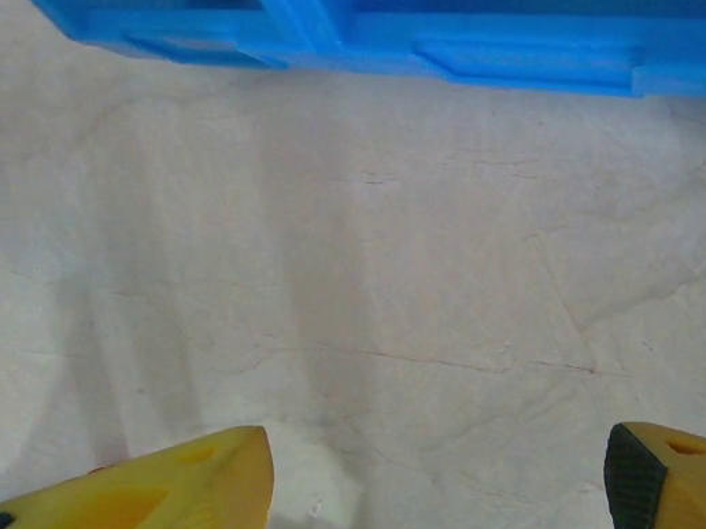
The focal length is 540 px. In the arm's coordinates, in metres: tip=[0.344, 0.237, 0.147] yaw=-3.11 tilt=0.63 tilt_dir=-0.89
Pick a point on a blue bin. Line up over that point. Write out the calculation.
Blue bin: at (533, 58)
Where the gripper would land: (572, 345)
Offset right in the image ≈ -0.001 m
Offset up in the image ≈ 0.097 m
Image right, in the arm's axes = (cos(yaw), sin(yaw)) = (cos(-3.11), sin(-3.11)) = (-1.000, -0.032)
Image up, in the arm's axes = (-sin(yaw), cos(yaw)) = (0.032, -1.000)
Move = offset right × image right + offset up × image up = -0.001 × (-1.000, -0.032) + 0.097 × (0.032, -1.000) = (0.004, -0.097) m
New position = tip + move = (0.344, 0.237) + (0.004, -0.097) = (0.348, 0.140) m
Distance to move = √(0.004² + (-0.097)²) = 0.097 m
Lined up before moving (within 0.02 m)? 0.097 ≥ 0.02, so no
